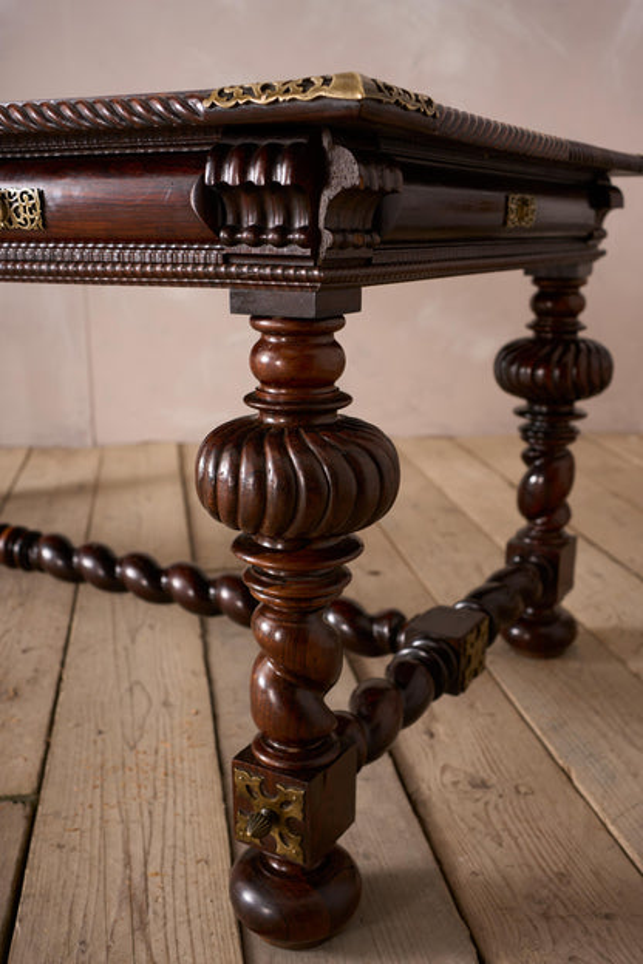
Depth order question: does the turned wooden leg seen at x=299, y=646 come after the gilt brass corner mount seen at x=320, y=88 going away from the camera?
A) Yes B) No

A) Yes

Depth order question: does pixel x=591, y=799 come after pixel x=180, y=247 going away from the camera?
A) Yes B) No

A) Yes

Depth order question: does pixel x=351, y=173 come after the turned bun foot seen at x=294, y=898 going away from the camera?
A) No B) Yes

A) No

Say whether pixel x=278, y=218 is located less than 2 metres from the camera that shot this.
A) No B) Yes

B) Yes

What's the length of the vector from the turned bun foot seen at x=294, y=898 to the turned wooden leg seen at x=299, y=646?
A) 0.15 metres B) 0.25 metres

B) 0.25 metres

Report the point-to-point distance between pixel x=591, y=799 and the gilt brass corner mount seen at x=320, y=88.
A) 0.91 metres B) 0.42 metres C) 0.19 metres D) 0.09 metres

A) 0.91 metres

